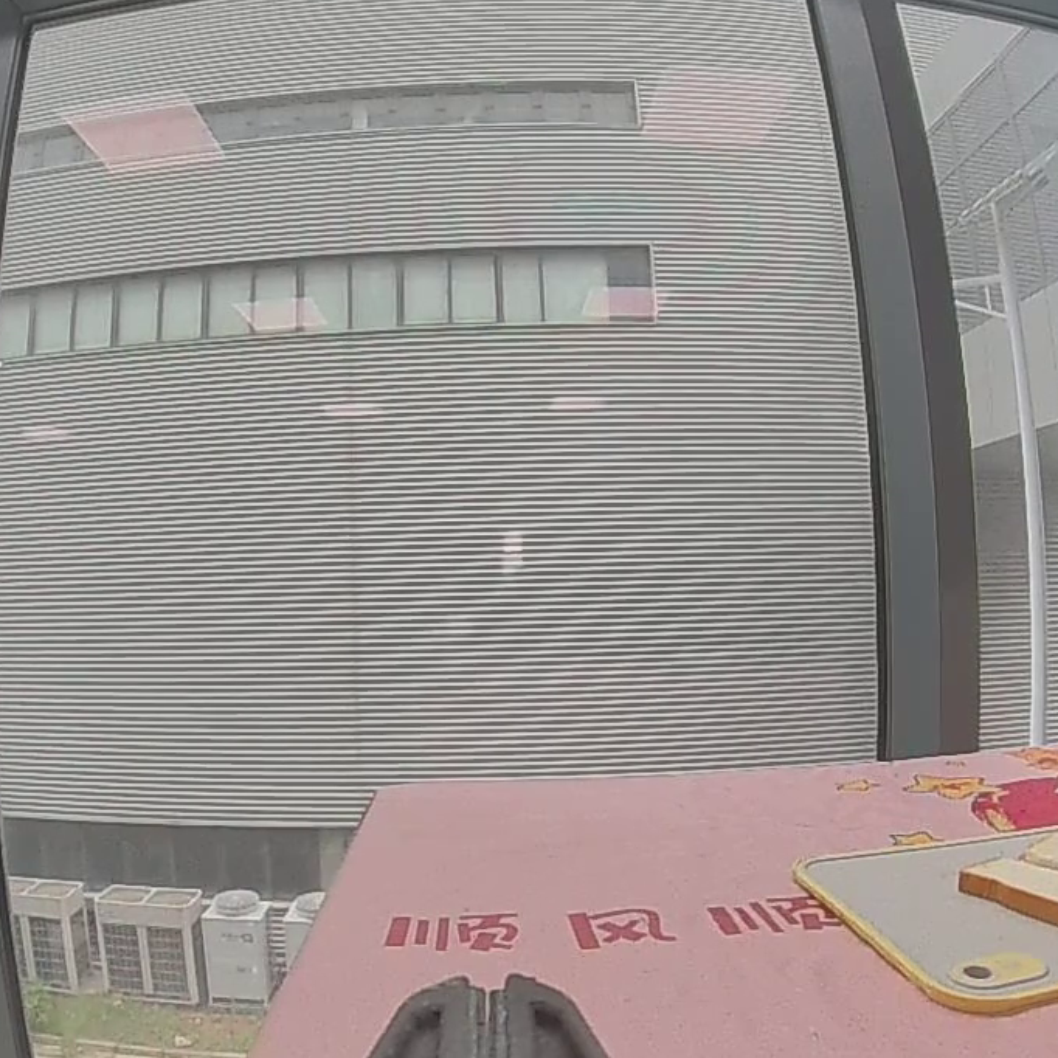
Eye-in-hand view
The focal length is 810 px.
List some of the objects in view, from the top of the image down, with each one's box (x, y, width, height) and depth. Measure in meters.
1. outdoor air conditioner unit: [9, 878, 93, 115], 1.196 m
2. outdoor air conditioner unit: [95, 886, 111, 119], 1.192 m
3. outdoor air conditioner unit: [200, 889, 76, 119], 1.188 m

